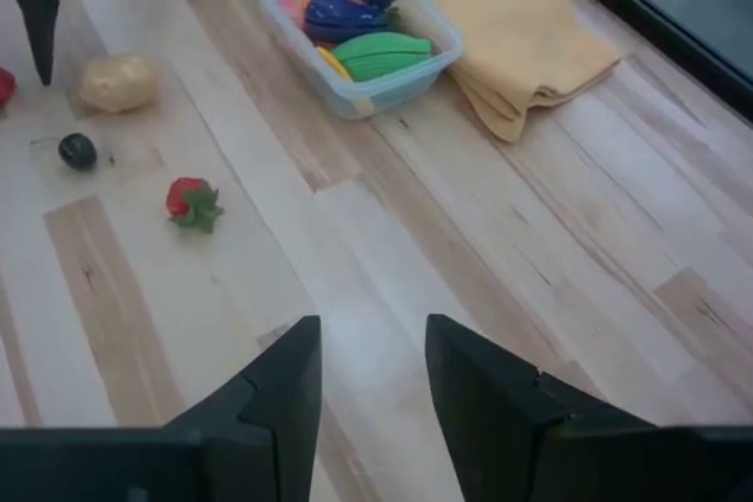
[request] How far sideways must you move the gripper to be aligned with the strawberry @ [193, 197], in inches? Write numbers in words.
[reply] Left by four inches.
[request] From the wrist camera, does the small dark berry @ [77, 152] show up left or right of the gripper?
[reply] Left.
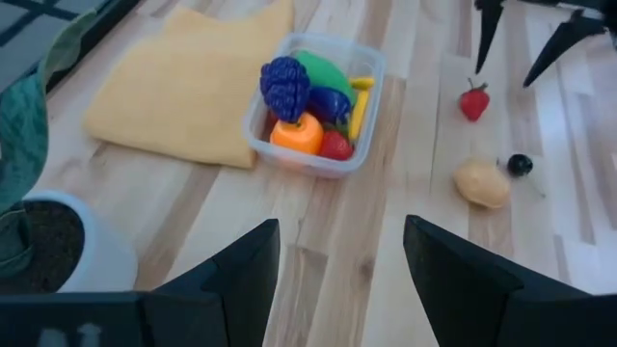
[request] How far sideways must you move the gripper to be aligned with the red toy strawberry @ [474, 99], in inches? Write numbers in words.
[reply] Right by seven inches.
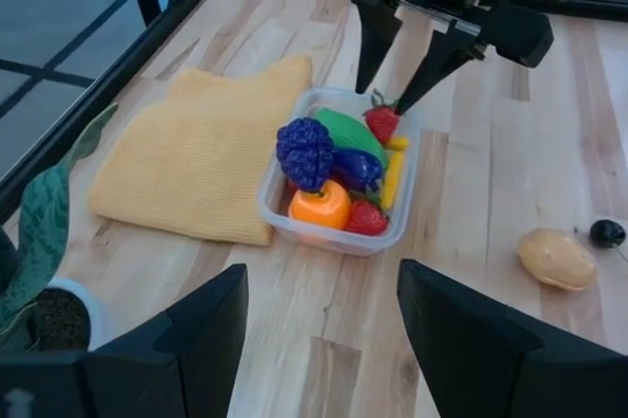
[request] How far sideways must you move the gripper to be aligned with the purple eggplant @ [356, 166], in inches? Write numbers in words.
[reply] Right by two inches.
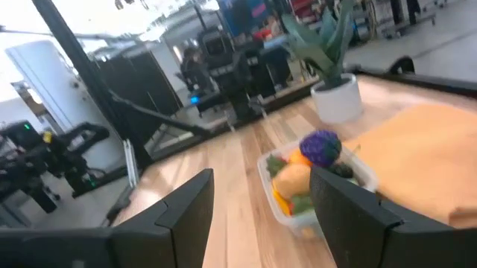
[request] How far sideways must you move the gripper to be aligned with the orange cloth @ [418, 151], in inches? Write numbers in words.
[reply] Right by eight inches.
